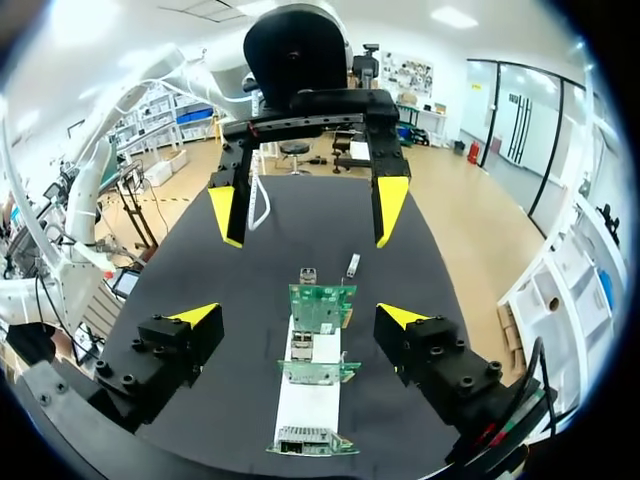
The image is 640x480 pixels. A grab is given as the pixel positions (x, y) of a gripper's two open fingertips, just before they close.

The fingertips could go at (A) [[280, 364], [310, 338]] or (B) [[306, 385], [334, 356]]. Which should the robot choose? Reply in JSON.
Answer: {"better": "B", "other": "finger_hits_object"}

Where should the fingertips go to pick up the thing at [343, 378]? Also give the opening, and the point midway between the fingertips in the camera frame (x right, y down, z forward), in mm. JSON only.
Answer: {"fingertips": [[296, 389], [340, 352]], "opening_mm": 55, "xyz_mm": [12, 127, 165]}

